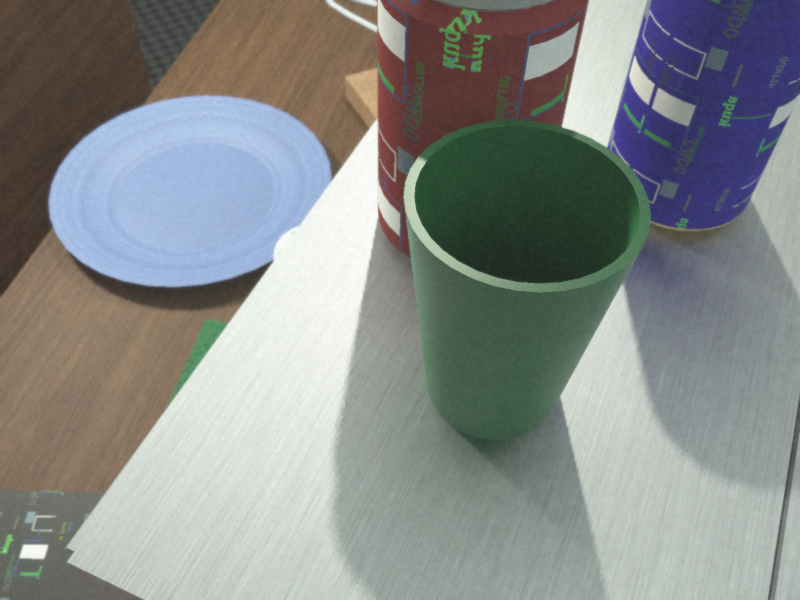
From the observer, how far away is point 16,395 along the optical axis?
651 millimetres

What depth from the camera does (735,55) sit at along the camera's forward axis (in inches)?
11.43

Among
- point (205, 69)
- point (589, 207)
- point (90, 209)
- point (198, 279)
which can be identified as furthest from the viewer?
point (205, 69)

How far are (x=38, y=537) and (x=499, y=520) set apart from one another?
16.35 inches

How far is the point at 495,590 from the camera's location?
26.1 centimetres

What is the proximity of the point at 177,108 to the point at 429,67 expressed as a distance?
0.64m

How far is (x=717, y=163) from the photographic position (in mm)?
327

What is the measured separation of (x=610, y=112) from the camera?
41.3cm

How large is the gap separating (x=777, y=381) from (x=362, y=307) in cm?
16.1

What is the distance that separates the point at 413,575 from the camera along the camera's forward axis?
26.3 cm

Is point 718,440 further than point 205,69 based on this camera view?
No

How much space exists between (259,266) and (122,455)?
0.633 feet

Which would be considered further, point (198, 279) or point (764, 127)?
point (198, 279)

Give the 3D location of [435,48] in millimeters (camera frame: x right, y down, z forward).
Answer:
(11, -79, 260)

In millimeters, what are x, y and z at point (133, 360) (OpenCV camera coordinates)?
(-216, 49, 674)

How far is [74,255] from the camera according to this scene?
0.72 meters

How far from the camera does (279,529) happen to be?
272mm
